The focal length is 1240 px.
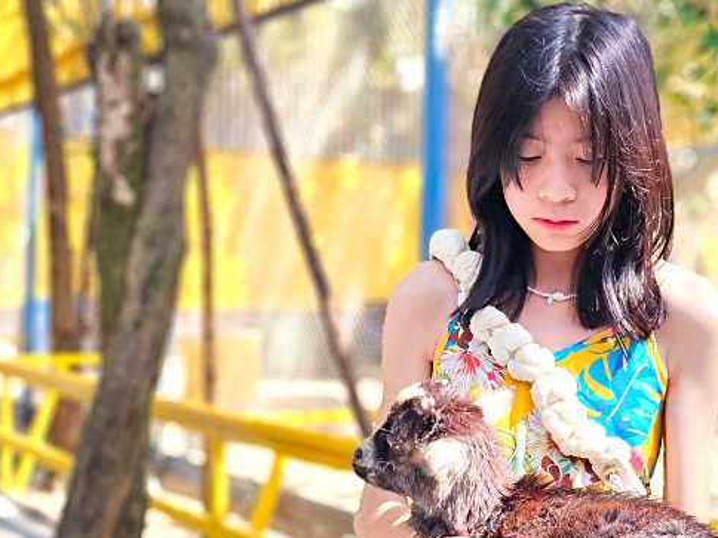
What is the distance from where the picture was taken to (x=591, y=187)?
1517 millimetres

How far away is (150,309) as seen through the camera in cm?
493

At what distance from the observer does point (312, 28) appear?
7.66m

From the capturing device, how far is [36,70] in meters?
8.92

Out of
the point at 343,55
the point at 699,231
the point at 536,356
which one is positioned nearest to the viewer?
the point at 536,356

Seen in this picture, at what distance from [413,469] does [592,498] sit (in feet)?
0.69

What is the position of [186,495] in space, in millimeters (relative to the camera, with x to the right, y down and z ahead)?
(-1164, 1534, 8412)

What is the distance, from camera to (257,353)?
31.7 feet

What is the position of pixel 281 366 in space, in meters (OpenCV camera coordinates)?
(-0.54, 0.68, 8.66)

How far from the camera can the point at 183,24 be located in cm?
499

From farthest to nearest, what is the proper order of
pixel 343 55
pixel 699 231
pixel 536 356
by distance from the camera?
pixel 699 231
pixel 343 55
pixel 536 356

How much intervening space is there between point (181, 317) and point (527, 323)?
9761 mm

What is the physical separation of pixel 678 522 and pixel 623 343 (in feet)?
0.90

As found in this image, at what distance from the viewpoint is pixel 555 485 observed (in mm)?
1487

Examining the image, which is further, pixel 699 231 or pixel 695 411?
pixel 699 231

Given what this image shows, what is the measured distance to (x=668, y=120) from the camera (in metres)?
9.27

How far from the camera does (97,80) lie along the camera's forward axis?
5885mm

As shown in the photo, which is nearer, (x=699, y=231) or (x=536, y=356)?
(x=536, y=356)

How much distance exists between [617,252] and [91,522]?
3.68 m

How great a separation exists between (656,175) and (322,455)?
2.93 metres

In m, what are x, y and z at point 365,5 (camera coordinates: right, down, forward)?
(0.04, -1.48, 6.98)

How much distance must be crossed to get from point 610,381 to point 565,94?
0.37 m

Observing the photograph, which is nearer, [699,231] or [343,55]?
[343,55]
